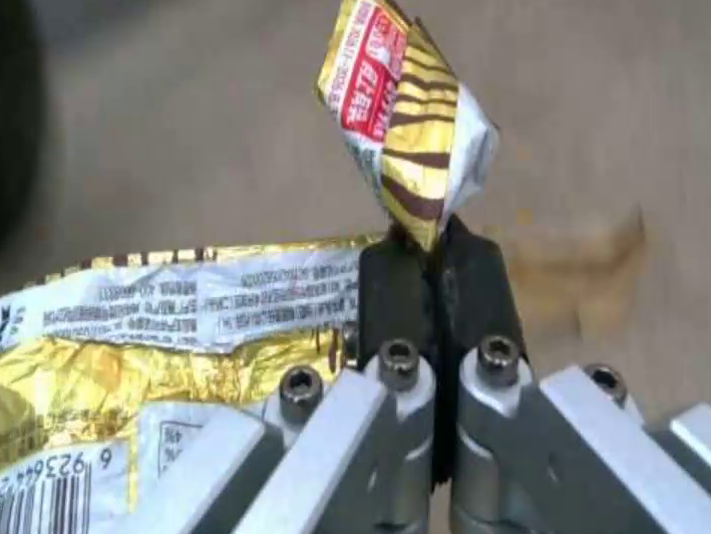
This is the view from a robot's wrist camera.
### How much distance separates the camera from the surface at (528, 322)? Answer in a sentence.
I'd say 43.5 centimeters.

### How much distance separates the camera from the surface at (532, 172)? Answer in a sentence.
I'd say 54.4 centimeters.

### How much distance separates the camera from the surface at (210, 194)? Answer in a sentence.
I'd say 51.6 centimeters.

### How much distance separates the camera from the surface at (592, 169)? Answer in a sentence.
I'd say 54.8 centimeters.

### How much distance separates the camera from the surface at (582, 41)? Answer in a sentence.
I'd say 70.2 centimeters.

